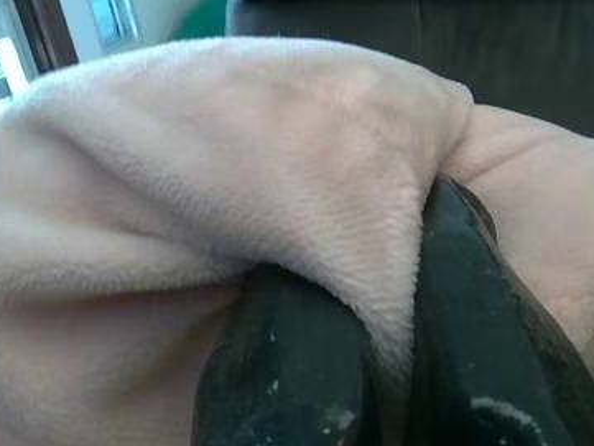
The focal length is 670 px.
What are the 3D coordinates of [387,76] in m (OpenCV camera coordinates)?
(0.011, -0.018, 0.085)

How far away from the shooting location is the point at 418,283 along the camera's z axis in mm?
65

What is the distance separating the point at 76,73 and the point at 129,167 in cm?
2.1

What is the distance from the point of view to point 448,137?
9.2cm

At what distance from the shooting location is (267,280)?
0.07 m

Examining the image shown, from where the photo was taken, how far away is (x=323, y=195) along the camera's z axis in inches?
2.68

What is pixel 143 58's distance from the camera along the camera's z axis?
0.09 m

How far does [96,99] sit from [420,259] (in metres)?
0.04

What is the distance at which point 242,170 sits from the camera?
0.233 ft

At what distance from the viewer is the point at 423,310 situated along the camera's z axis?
0.205ft

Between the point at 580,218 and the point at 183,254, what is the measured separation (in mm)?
55

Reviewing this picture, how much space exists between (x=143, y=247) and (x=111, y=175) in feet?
0.04

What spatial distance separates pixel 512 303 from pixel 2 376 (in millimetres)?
61

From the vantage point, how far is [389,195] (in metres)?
0.07

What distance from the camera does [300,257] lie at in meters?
0.07

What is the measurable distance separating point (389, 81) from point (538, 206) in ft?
0.10

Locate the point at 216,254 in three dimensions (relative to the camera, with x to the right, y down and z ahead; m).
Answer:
(-0.009, 0.004, 0.073)

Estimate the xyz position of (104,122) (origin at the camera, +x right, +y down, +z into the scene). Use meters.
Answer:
(-0.023, -0.012, 0.080)
